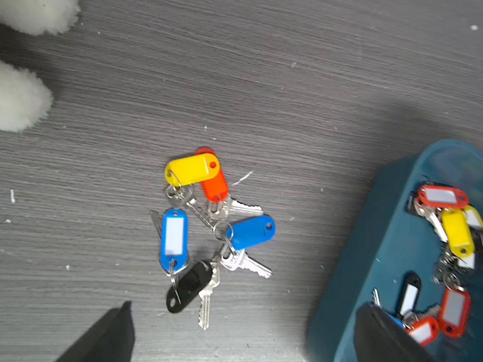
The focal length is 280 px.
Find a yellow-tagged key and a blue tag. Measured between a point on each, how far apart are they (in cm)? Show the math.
Yellow-tagged key: at (194, 169), depth: about 24.8 cm
Blue tag: at (252, 232), depth: about 26.0 cm
Difference across the image: about 7.5 cm
Depth difference = 26.0 - 24.8 = 1.2 cm
Distance = sqrt(difference across the image^2 + depth difference^2) = sqrt(7.5^2 + 1.2^2) = 7.6 cm
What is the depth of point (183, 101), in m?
0.26
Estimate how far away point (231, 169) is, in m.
0.27
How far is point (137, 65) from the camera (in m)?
0.26
